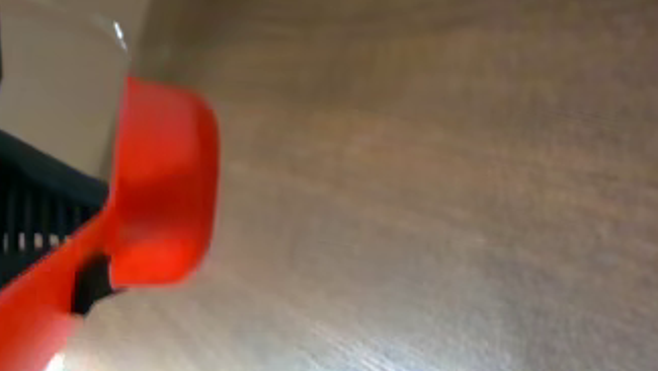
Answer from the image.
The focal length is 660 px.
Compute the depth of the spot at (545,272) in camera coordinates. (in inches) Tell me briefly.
The camera sees the spot at (545,272) at a depth of 10.3in.
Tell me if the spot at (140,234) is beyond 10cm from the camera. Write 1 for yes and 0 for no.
1
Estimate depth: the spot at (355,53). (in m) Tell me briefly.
The spot at (355,53) sits 0.401m from the camera.
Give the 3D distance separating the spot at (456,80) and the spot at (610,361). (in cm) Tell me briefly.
The Euclidean distance from the spot at (456,80) to the spot at (610,361) measures 14.7cm.
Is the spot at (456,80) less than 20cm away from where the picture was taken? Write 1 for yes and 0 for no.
0
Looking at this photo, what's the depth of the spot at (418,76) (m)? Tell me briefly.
Along the camera's viewing axis, the spot at (418,76) is 0.351m out.
